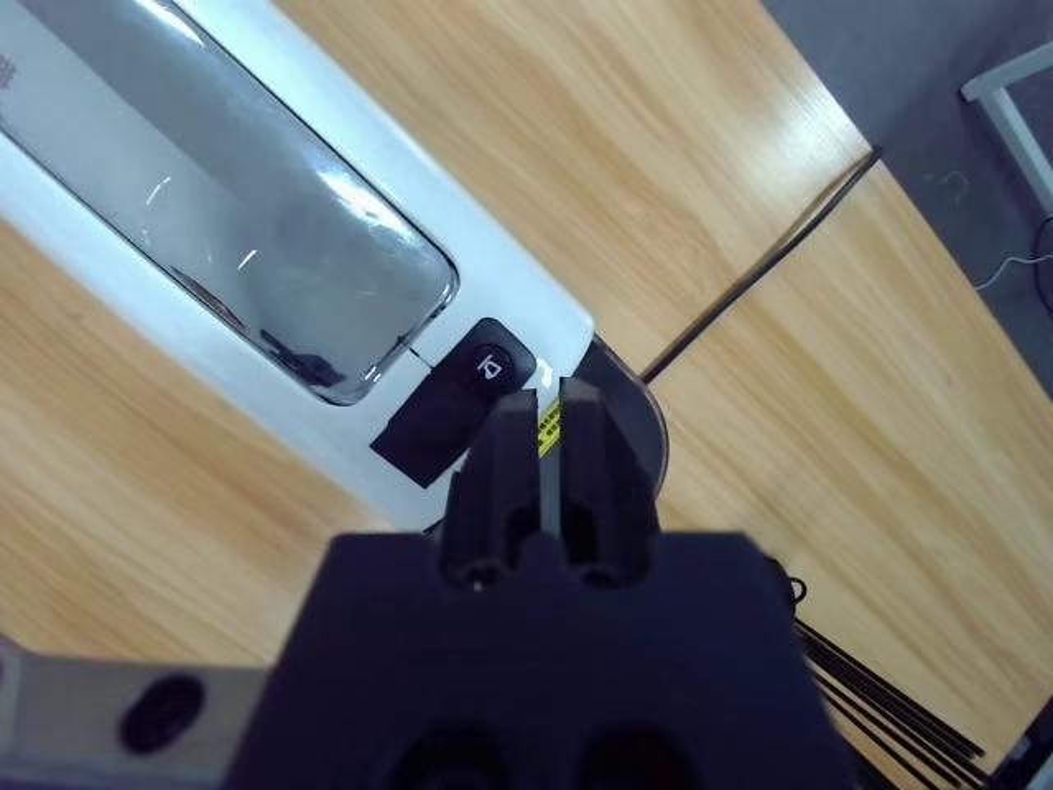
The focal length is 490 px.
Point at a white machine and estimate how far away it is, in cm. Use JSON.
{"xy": [194, 163], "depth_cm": 11.6}
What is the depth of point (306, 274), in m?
0.123
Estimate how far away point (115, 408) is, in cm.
30.6
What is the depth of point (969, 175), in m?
1.270
